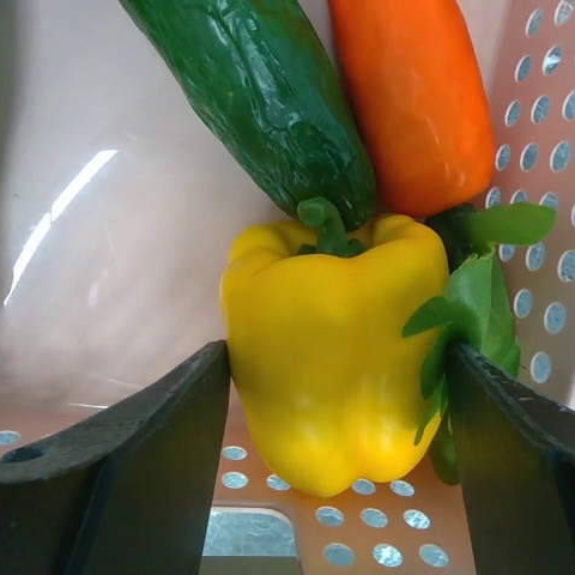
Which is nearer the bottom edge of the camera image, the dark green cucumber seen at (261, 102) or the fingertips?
The fingertips.
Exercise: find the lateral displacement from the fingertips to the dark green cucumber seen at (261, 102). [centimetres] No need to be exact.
Left by 2cm.
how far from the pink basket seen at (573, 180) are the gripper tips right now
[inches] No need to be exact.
3in.
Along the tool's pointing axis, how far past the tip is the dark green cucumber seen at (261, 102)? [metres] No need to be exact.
0.05m.
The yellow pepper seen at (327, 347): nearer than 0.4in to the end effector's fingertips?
No.
